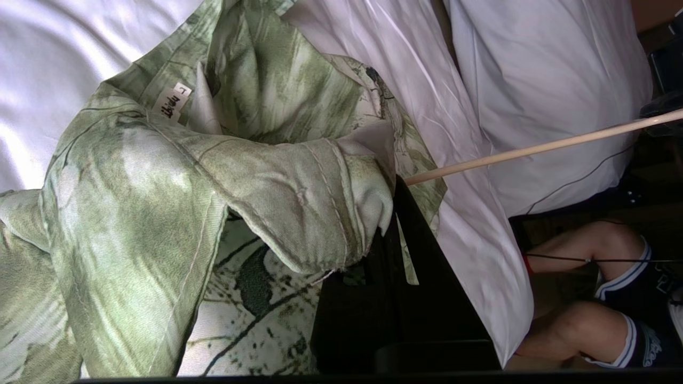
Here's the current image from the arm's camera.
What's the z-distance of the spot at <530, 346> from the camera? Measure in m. 1.152 metres.
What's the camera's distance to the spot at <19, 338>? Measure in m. 0.178 metres.
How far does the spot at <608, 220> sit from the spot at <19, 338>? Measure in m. 1.473 metres.
